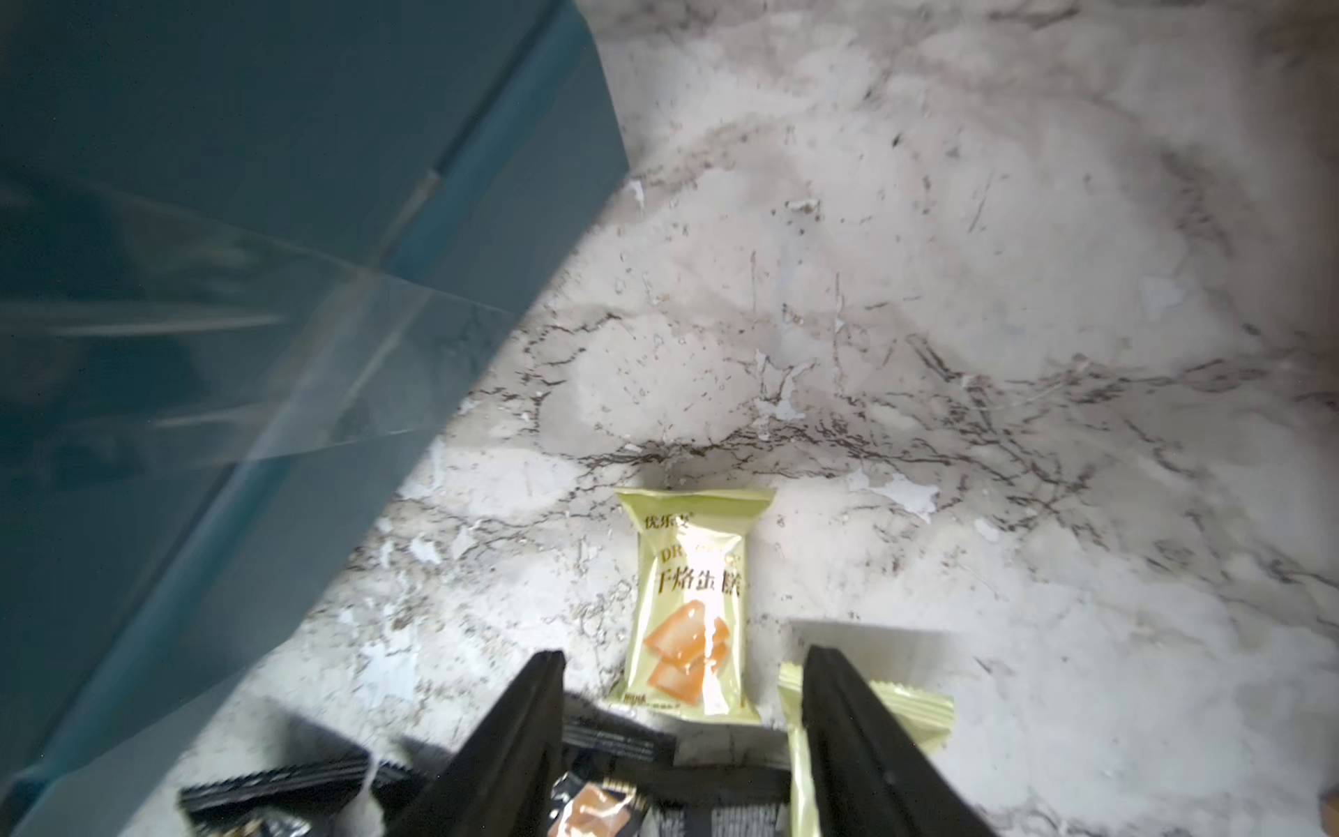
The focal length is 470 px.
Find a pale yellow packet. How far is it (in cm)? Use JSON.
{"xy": [685, 655], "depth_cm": 15.9}
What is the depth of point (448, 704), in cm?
17.9
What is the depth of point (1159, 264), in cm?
16.3
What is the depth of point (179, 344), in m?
0.071
